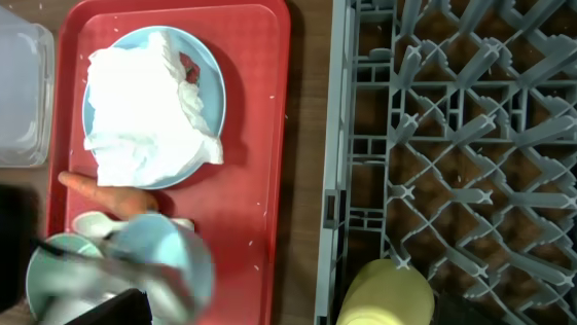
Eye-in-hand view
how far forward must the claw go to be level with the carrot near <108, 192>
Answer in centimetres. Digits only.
26.3
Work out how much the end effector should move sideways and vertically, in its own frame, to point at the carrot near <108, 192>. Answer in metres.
0.206 to the left, 0.093 down
